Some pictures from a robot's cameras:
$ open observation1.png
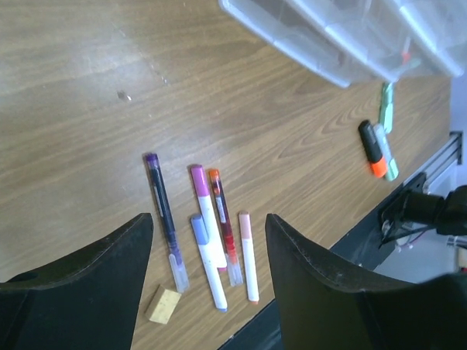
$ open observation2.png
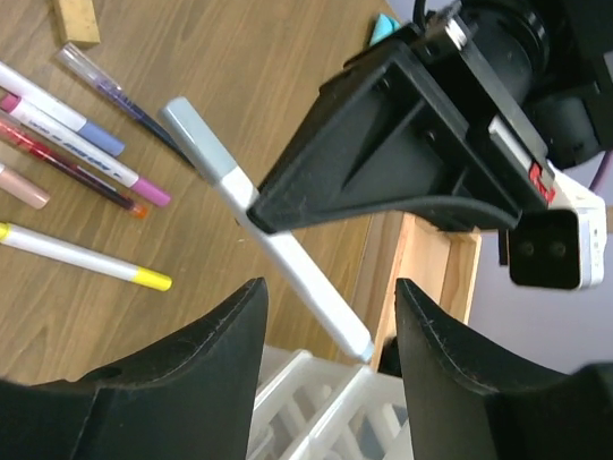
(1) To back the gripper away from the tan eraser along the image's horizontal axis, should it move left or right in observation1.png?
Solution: Right.
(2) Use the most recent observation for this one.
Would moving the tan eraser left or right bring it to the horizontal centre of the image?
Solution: Right.
